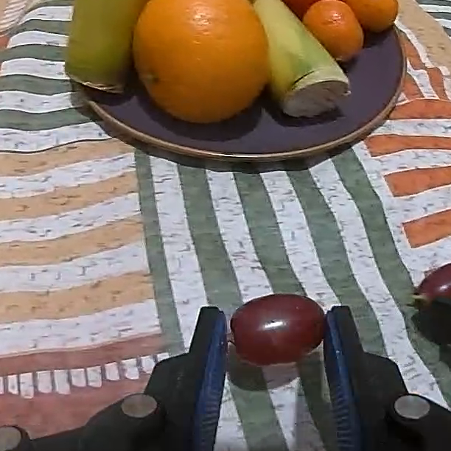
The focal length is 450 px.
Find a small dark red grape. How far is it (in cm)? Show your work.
Position in the image: (283, 327)
Edges: (274, 295), (283, 363)
Span in the image = √((283 - 274)² + (363 - 295)²) = 69 px
True span ≈ 2.0 cm
Distance from the camera = focal length × true span / span in the image = 450 × 2.0 / 69 = 13.0 cm
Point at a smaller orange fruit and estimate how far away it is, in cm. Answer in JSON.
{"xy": [332, 21], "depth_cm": 23.2}
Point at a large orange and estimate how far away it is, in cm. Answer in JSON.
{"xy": [201, 48], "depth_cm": 17.3}
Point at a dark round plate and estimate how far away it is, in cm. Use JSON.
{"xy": [262, 130], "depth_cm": 21.5}
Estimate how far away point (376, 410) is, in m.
0.082
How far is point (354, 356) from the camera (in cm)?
10.0
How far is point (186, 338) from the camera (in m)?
0.152
